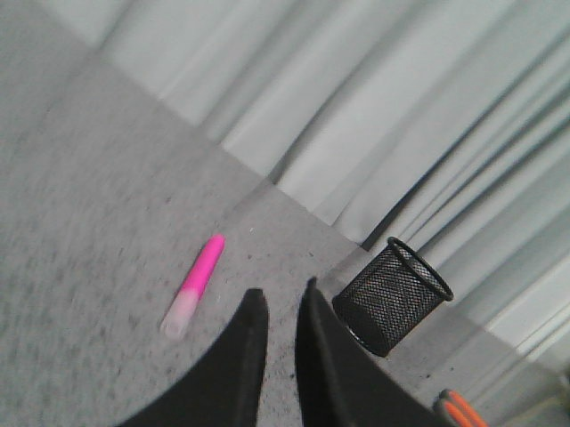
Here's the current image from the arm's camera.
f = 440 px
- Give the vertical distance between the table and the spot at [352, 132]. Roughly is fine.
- About 15 centimetres
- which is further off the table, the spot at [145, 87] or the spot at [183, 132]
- The spot at [145, 87]
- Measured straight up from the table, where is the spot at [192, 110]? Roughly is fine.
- About 4 centimetres
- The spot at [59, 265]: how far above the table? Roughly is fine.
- About 0 centimetres
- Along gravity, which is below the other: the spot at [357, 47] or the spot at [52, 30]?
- The spot at [52, 30]
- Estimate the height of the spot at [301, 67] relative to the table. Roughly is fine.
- About 17 centimetres
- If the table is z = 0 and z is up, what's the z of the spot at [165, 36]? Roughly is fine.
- About 9 centimetres
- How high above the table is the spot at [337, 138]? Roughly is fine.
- About 13 centimetres
